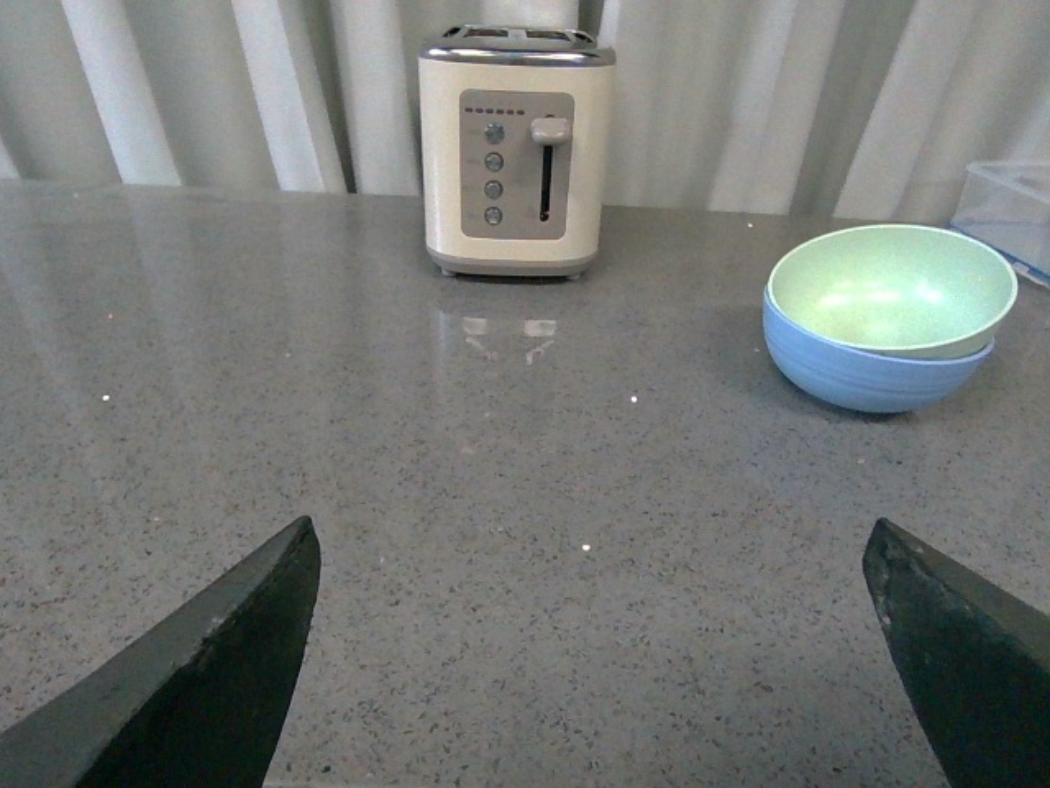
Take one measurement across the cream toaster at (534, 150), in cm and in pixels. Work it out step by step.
Physical size: about 14.3 cm
Edge pixels: (422, 149), (606, 152)
Size in pixels = sqrt((606 - 422)^2 + (152 - 149)^2) = 184 px
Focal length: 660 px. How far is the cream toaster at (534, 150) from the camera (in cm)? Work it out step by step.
Depth = focal length * physical size / size in pixels = 660 * 14.3 / 184 = 51.3 cm
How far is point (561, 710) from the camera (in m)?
0.23
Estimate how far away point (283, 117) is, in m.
0.74
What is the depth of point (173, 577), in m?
0.28
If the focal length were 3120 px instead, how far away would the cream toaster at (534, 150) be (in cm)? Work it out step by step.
Depth = focal length * physical size / size in pixels = 3120 * 14.3 / 184 = 242.5 cm
